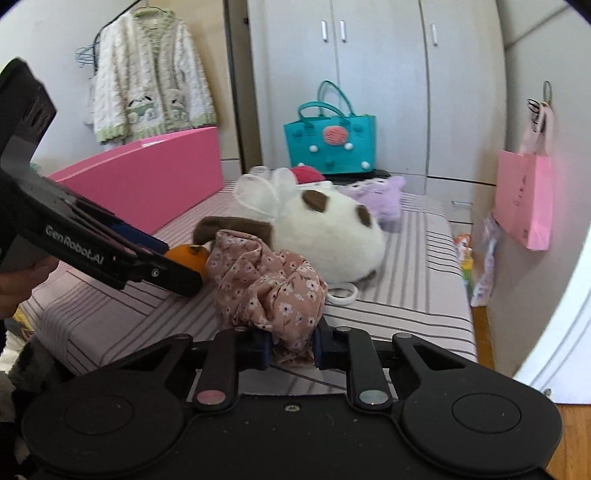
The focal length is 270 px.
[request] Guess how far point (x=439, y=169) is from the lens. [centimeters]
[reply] 95.1 cm
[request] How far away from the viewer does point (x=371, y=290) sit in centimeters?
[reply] 20.1 cm
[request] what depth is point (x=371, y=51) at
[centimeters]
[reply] 79.5 cm
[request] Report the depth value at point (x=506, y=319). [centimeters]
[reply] 75.0 cm
